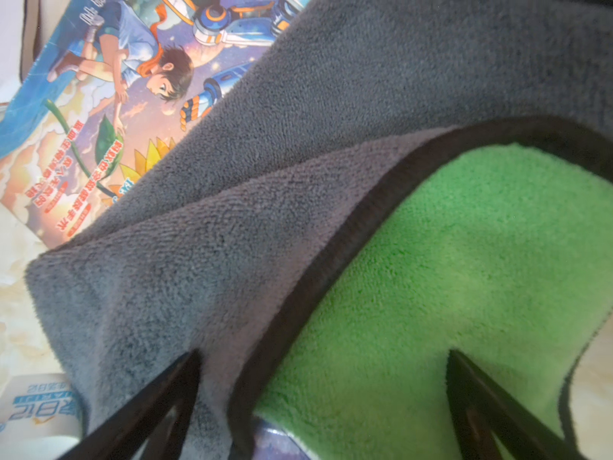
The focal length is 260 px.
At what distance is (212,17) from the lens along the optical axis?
0.132 m

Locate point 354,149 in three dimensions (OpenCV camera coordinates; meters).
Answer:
(0.018, -0.027, 0.092)

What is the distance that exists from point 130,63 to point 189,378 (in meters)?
0.152

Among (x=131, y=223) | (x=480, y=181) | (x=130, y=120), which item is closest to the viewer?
(x=480, y=181)

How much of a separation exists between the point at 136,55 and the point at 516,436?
213 mm

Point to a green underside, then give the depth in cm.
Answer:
(487, 259), 9.5 cm

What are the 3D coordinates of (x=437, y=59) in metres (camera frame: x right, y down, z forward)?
(0.050, -0.060, 0.094)

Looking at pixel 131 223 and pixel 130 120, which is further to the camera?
pixel 130 120

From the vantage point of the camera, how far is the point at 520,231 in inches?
3.52

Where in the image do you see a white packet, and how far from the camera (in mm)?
(29,406), 134 mm

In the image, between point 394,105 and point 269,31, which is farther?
point 269,31

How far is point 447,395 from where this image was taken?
97 millimetres

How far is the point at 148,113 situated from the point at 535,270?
0.191 metres

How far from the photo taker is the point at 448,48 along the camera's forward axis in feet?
0.302

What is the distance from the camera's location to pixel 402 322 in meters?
0.101

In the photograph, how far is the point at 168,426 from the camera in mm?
83

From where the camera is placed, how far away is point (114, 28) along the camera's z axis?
0.475ft

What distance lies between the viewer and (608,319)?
10.6 cm

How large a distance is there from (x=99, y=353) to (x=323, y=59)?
0.491ft
